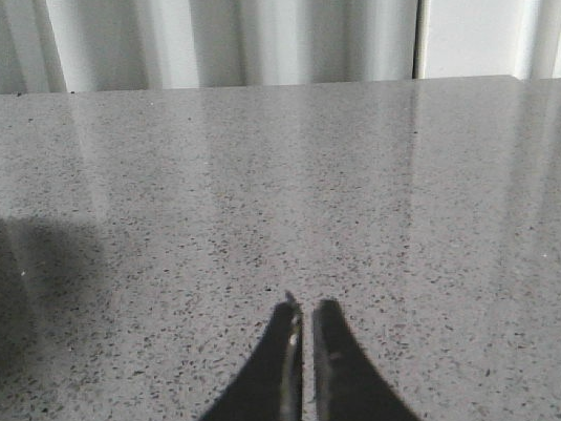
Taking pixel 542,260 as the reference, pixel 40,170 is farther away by 14.6 cm.
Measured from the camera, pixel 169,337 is 23.7 cm away.
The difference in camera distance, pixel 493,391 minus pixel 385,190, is -16.4 cm.
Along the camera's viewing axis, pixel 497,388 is 20.1 cm out.
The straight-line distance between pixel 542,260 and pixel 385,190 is 11.8 cm.
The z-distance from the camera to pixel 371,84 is 63.4 cm.
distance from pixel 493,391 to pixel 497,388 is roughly 0.2 cm
